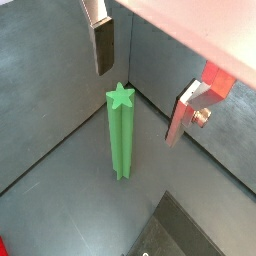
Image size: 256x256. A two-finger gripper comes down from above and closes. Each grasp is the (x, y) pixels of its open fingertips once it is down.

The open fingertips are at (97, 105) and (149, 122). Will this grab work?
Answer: Yes

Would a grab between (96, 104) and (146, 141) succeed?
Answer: Yes

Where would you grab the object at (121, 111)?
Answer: [[99, 119], [141, 118]]

